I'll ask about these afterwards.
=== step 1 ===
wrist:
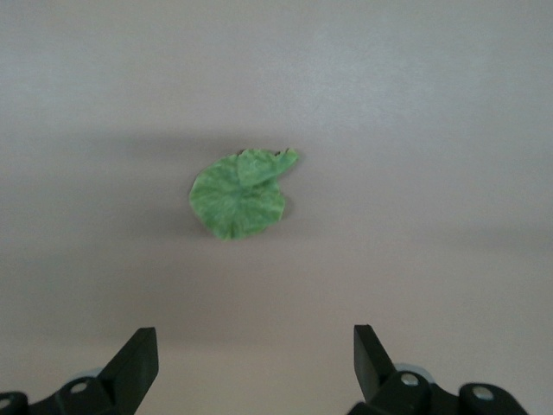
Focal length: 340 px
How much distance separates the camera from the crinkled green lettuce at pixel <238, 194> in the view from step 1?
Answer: 41.3 centimeters
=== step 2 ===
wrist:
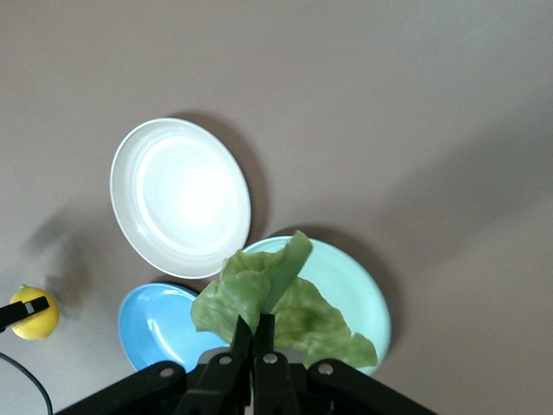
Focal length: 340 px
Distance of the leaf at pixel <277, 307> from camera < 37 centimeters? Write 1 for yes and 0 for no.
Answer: 1
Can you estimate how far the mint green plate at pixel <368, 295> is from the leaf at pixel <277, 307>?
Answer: 19.5 centimeters
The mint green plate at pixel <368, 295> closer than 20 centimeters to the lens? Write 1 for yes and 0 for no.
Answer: 0
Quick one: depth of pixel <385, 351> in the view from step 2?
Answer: 34.6 centimeters
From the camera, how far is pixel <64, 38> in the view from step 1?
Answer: 37.1 centimeters
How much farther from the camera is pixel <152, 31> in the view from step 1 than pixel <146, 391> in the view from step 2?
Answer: 26.8 centimeters
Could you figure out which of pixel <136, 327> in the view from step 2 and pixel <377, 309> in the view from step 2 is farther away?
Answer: pixel <136, 327> in the view from step 2
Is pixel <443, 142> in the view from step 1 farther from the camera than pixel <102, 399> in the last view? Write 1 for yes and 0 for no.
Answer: 1
